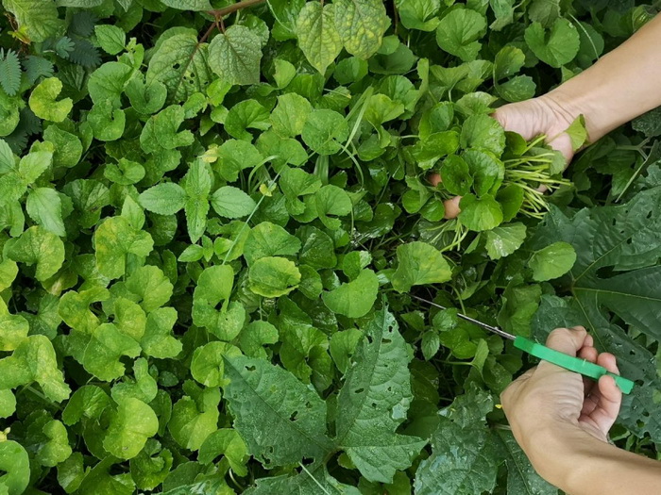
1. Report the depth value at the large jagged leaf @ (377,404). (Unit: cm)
75.9cm
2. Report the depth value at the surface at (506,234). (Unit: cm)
83.4cm
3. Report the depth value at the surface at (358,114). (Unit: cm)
85.5cm
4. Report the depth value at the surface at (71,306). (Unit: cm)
79.3cm
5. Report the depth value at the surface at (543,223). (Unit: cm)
86.5cm
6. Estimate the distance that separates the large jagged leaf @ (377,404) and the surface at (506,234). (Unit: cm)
21.3cm
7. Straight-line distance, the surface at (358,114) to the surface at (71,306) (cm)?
33.2cm
